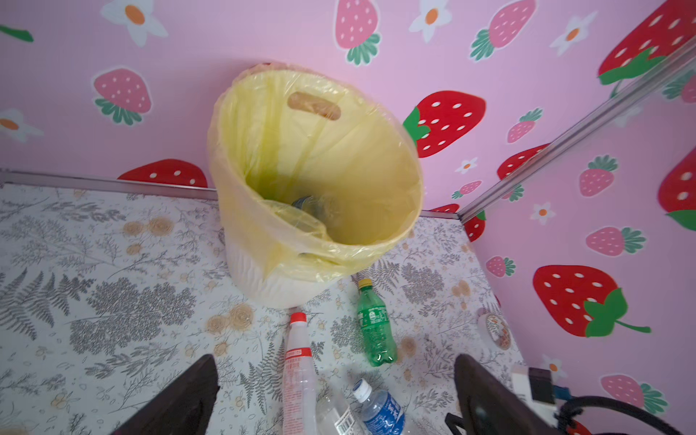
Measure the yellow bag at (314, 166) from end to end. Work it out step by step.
Physical size: about 27.4 cm
Opposite edges: (294, 67), (338, 277)
Apparent size = sqrt((338 - 294)^2 + (277 - 67)^2) = 215 px
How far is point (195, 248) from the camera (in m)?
0.465
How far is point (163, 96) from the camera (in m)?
0.375
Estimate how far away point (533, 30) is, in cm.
40.0
